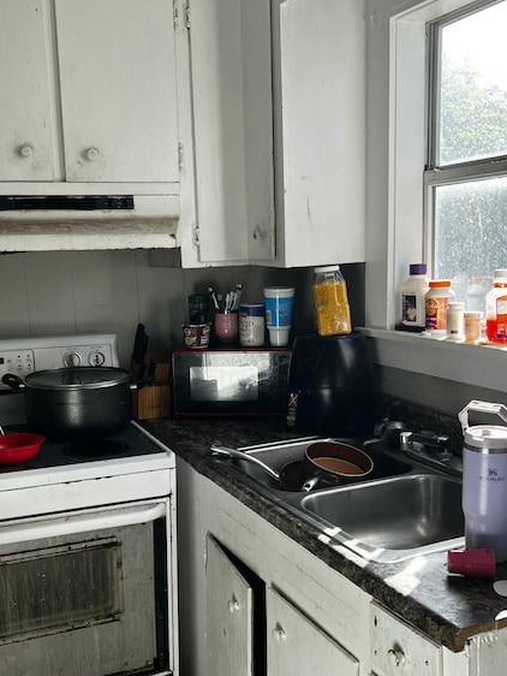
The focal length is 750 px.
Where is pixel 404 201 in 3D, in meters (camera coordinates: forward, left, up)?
(2.14, -0.42, 0.38)

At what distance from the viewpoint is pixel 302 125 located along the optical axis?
85.0 inches

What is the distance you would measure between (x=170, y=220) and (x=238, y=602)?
1093 mm

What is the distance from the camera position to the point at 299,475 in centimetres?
189

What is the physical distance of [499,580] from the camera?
1.22 metres

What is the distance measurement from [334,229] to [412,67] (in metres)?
0.47

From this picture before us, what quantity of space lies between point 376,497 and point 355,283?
0.82 metres

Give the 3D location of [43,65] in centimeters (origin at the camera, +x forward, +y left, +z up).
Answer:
(204, 57, 73)

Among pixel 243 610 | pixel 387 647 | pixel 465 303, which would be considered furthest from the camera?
pixel 465 303

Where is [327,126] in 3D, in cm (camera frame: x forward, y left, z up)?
(219, -21, 60)

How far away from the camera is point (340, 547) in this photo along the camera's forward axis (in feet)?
4.50

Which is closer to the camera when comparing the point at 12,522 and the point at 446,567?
the point at 446,567

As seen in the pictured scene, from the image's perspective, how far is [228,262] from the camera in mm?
2335

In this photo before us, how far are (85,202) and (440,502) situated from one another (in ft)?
4.04

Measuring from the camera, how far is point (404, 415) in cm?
214

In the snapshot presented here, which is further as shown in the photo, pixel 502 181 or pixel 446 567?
pixel 502 181

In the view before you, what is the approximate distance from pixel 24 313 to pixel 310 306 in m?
0.97

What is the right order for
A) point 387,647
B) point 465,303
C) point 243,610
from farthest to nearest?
point 465,303 → point 243,610 → point 387,647

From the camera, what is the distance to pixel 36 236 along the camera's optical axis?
2.05 meters

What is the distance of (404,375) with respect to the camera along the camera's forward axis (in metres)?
2.16

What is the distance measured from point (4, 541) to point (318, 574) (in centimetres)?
78

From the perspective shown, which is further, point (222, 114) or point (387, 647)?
point (222, 114)

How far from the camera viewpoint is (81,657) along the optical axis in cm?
185
